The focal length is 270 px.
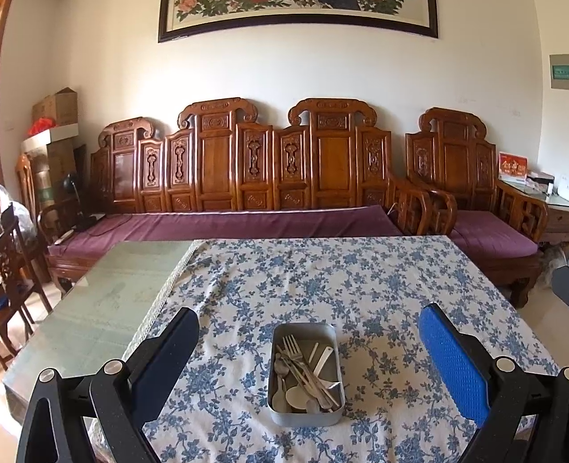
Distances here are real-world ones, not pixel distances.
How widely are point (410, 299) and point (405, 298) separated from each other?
0.014 metres

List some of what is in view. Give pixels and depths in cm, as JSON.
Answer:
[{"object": "metal tin", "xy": [305, 374], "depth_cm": 46.3}, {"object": "floral tablecloth", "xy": [354, 284], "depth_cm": 73.0}]

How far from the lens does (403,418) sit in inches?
13.96

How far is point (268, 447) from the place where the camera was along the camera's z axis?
0.336 m

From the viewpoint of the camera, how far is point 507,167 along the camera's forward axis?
141.1cm

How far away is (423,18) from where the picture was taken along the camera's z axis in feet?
3.861

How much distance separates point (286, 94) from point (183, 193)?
87.8cm

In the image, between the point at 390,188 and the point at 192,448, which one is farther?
the point at 390,188

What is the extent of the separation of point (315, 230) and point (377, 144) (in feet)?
2.231

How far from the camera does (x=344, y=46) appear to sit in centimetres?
134.8

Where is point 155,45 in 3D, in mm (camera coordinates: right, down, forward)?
(-904, -1237, 1382)

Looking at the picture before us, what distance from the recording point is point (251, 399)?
41.9 cm

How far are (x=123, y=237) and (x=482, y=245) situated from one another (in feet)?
6.031

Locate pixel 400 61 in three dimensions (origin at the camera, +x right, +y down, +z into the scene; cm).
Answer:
(68.9, -105.3, 134.5)

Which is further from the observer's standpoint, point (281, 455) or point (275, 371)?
point (275, 371)

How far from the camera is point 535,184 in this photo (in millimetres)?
1302

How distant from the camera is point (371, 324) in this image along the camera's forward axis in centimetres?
58.3

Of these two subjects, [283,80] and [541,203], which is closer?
[541,203]
